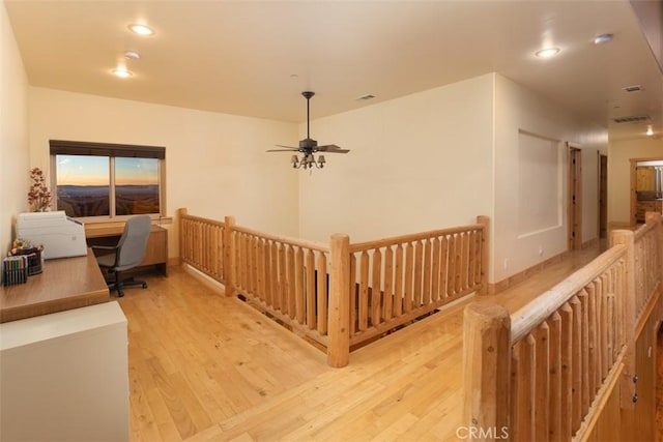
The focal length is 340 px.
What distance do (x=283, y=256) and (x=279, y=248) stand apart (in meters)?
0.11

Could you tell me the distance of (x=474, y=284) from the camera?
13.3ft

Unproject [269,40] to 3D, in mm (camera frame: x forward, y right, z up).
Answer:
(3107, -569, 1663)

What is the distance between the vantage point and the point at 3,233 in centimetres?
228

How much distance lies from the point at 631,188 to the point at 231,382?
11.9 meters

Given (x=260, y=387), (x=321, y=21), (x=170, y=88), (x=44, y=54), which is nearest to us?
(x=260, y=387)

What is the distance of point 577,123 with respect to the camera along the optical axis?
625 cm

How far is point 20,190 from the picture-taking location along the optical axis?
3.31 metres

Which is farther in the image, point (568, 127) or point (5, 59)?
point (568, 127)

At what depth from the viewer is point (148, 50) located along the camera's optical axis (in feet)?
10.8

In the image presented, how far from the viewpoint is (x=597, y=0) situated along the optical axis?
2473 mm

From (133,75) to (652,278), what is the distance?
653cm

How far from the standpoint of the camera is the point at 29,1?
8.14 ft

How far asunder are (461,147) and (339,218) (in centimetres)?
263

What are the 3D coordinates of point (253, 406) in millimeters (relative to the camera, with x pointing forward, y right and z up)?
(2098, -487, -1155)

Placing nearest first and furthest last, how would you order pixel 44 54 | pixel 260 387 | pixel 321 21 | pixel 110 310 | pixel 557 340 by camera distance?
pixel 557 340
pixel 110 310
pixel 260 387
pixel 321 21
pixel 44 54

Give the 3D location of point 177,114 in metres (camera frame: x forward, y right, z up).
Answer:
(5.50, -2.51, 1.74)

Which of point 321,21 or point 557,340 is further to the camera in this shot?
point 321,21

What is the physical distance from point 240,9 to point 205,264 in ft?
11.0

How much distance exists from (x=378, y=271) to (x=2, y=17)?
11.1 feet

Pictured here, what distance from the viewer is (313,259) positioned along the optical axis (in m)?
2.79

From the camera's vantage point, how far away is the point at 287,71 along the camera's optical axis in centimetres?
391

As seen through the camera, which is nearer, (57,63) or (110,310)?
(110,310)
